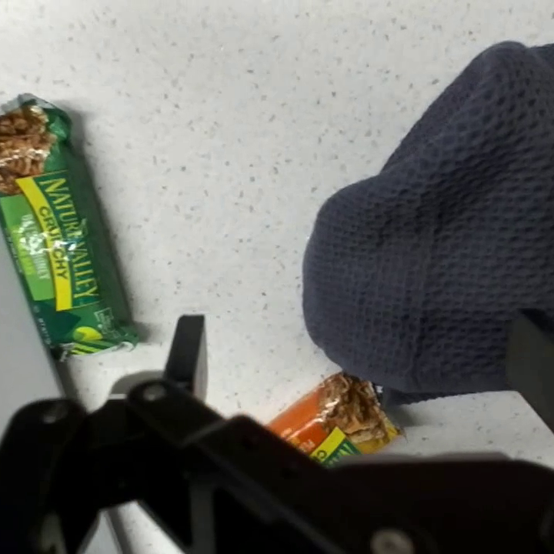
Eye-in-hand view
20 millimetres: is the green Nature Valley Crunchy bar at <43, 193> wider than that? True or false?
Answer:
true
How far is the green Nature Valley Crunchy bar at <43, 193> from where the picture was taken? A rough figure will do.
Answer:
0.26 metres
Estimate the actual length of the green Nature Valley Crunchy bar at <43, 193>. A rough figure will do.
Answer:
0.13 metres
